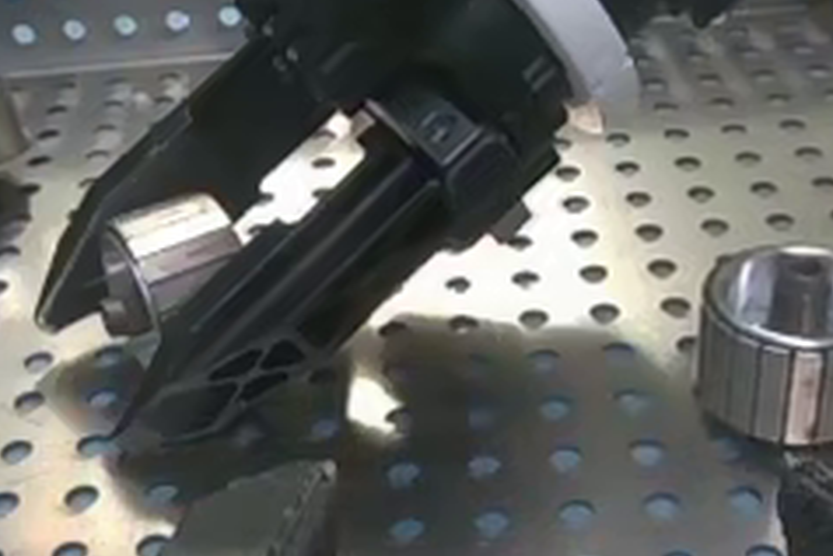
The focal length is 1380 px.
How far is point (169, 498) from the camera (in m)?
0.253
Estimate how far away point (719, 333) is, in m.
0.248
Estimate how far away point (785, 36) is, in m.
0.382
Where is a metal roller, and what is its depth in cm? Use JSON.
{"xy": [803, 319], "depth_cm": 25.0}
